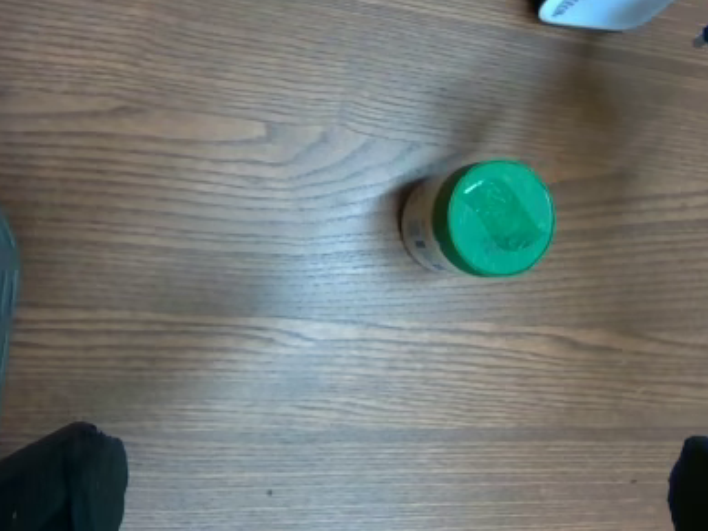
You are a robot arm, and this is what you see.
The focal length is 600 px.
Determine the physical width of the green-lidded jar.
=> 6.0cm
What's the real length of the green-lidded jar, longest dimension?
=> 9.3cm
